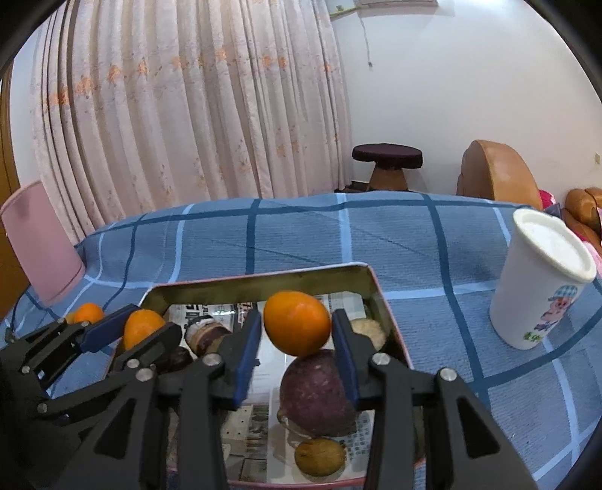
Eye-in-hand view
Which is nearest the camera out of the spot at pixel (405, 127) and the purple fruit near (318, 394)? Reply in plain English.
Of the spot at pixel (405, 127) and the purple fruit near (318, 394), the camera is closer to the purple fruit near (318, 394).
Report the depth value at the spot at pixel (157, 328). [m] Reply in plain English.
The distance from the camera to the spot at pixel (157, 328) is 0.129 meters.
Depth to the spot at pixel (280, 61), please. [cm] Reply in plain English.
Along the camera's viewing axis, the spot at pixel (280, 61) is 120.4 centimeters out.
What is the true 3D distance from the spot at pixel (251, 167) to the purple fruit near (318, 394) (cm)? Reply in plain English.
distance from the spot at pixel (251, 167) to the purple fruit near (318, 394) is roughly 136.9 centimeters
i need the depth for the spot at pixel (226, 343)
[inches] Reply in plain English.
The distance between the lens and the spot at pixel (226, 343) is 3.5 inches.
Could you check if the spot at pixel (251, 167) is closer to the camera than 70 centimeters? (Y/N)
N.
